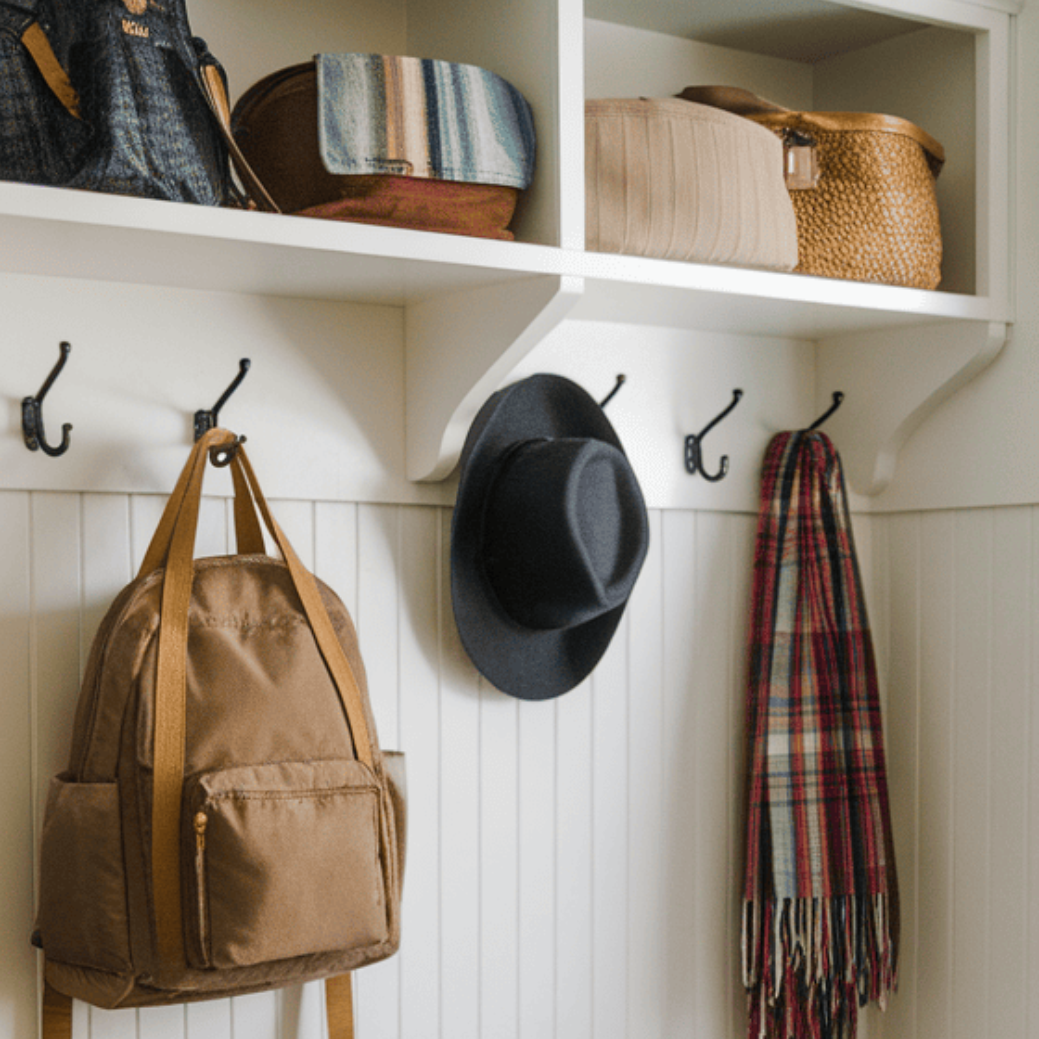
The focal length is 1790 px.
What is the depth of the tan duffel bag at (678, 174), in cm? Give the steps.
Edges: (586, 194), (790, 196)
True span ≈ 21.6 cm
Apparent span = √((790 - 586)² + (196 - 194)²) = 204 px
Depth = focal length · true span / apparent span = 1790 · 21.6 / 204 = 189.5 cm
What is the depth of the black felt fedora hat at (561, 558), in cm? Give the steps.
Edges: (549, 374), (549, 699)
True span ≈ 35.8 cm
Apparent span = 699 - 374 = 325 px
Depth = focal length · true span / apparent span = 1790 · 35.8 / 325 = 197.2 cm
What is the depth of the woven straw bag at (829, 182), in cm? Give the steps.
Edges: (682, 97), (940, 145)
True span ≈ 30.1 cm
Apparent span = √((940 - 682)² + (145 - 97)²) = 262 px
Depth = focal length · true span / apparent span = 1790 · 30.1 / 262 = 205.6 cm
